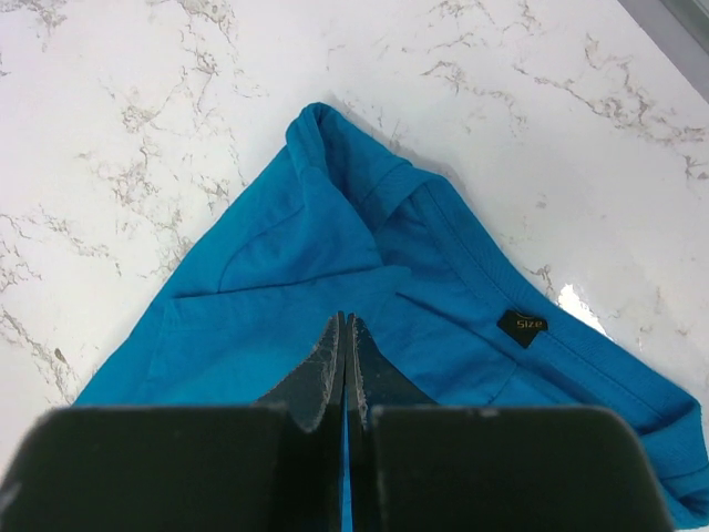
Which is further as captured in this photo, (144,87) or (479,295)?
(144,87)

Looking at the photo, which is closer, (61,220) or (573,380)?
(573,380)

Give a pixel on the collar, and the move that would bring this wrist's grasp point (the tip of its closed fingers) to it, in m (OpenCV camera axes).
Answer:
[464,261], offset (0.055, -0.024, 0.054)

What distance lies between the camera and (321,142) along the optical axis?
0.211 m

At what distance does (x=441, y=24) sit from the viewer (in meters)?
0.209

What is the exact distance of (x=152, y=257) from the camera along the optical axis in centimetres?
28.6

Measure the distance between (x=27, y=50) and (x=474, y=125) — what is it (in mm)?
343

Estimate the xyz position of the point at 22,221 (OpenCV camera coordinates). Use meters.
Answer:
(-0.259, -0.036, 0.336)

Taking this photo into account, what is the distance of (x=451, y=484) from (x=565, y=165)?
193 mm

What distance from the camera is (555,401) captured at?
7.23 inches

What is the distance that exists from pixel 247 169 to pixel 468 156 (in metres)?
0.126

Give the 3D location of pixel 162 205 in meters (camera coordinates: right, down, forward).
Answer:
(-0.124, -0.040, 0.281)

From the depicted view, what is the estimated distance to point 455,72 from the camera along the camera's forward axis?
20.7 centimetres

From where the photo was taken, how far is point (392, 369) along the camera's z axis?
0.098 meters

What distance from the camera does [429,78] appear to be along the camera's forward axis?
212 mm

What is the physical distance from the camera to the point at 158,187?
28.1cm

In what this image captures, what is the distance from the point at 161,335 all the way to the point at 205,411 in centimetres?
25.8
